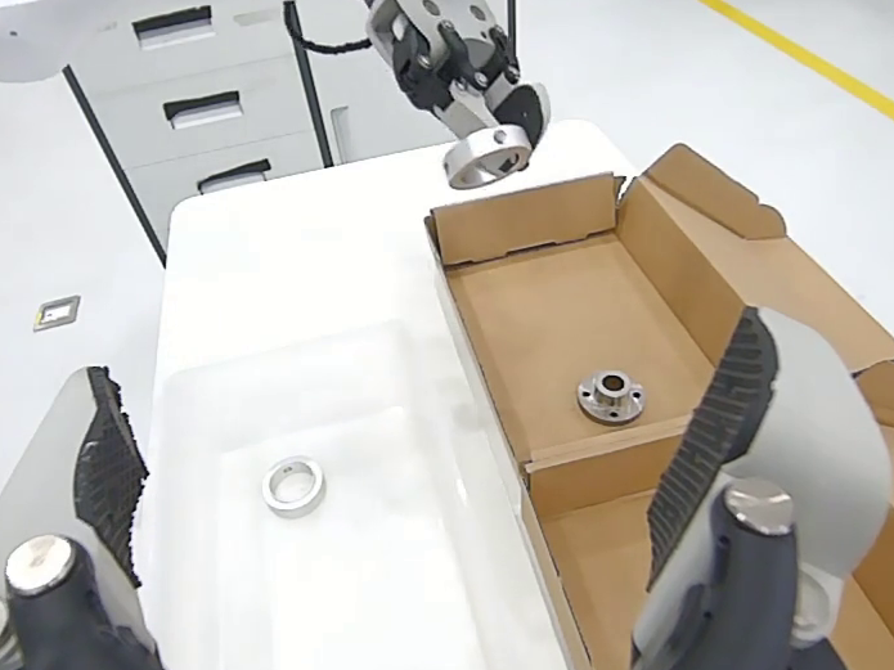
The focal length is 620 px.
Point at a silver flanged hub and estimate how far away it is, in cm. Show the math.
Location: (611, 399)
Edges: (578, 397), (643, 397)
Apparent span = 643 - 578 = 65 px
Actual span ≈ 5.6 cm
Depth = focal length × actual span / apparent span = 620 × 5.6 / 65 = 53.4 cm
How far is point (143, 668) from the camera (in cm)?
6.8
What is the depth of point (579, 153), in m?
0.816
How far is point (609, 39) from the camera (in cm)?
266.4
